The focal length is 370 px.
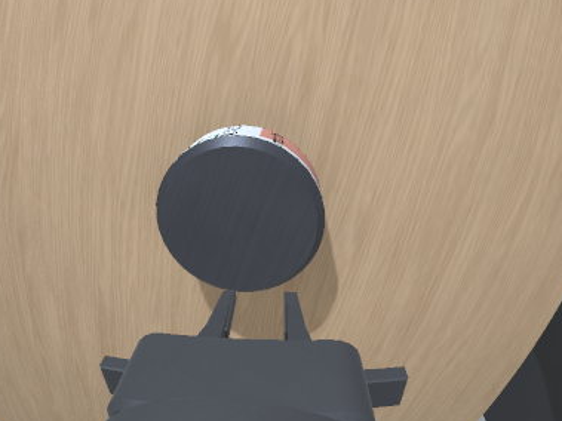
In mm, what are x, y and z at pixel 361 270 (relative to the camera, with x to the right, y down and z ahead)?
(50, 38, 226)

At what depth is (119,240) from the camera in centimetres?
22.3

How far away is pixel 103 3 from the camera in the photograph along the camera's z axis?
16.6 cm

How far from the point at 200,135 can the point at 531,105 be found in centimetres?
19.7

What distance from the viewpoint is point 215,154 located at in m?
0.16

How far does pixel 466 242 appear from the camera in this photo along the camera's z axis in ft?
0.71

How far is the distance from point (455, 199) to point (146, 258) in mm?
197

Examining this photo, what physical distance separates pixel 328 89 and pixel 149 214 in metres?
0.13

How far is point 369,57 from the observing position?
176 millimetres

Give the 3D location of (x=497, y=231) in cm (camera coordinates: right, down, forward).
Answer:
(14.2, 1.6, 21.4)

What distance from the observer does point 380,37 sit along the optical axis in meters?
0.17

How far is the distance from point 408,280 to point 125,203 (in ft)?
0.61

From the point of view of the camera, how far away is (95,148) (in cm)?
20.0

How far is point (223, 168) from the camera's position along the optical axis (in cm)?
16.6

